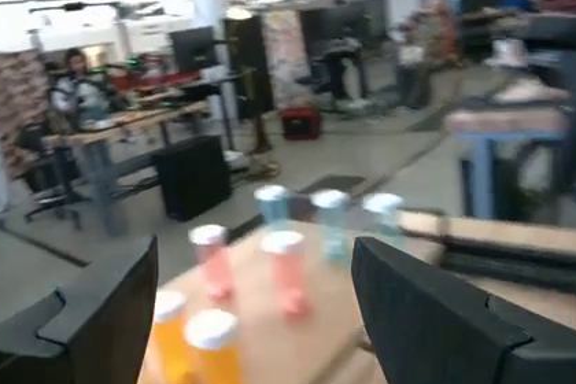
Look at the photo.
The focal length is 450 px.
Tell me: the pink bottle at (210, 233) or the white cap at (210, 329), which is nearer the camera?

the white cap

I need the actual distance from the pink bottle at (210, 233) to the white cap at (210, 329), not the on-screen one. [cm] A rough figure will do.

14 cm

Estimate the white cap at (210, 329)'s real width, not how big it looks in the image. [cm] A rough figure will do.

3 cm

